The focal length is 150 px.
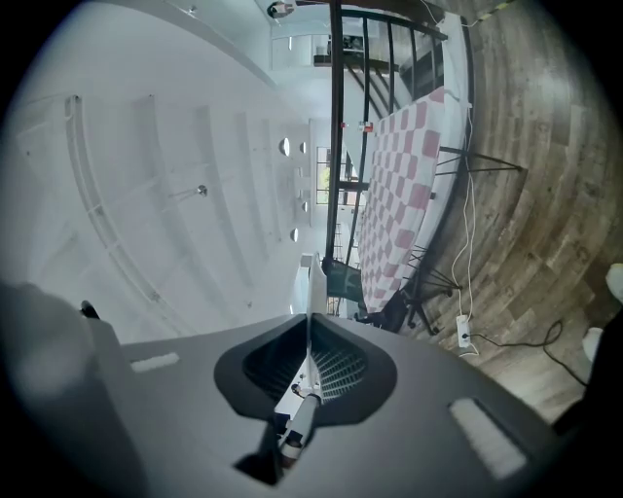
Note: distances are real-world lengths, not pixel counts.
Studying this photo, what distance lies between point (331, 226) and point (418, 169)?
980mm

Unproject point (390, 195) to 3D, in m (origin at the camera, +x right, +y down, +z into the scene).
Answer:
(0.383, -0.248, 0.663)

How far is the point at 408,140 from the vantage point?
17.60 inches

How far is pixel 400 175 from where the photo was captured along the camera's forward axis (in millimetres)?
545

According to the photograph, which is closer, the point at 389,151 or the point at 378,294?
the point at 389,151

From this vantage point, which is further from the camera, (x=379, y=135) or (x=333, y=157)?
(x=333, y=157)

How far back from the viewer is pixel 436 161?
0.374m

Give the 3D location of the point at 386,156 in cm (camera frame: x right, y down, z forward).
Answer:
(39.7, -48.7, 67.9)

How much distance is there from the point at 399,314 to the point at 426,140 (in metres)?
1.116

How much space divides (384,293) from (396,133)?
83.0 centimetres

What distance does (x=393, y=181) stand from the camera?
0.621m

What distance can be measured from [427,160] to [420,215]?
207 mm

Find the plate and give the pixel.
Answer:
[308,288]

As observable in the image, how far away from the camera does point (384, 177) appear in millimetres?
744

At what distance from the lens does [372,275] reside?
895 mm

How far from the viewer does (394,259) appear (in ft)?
2.094

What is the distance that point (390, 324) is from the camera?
3.450 feet

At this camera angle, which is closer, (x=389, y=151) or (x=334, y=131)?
(x=389, y=151)
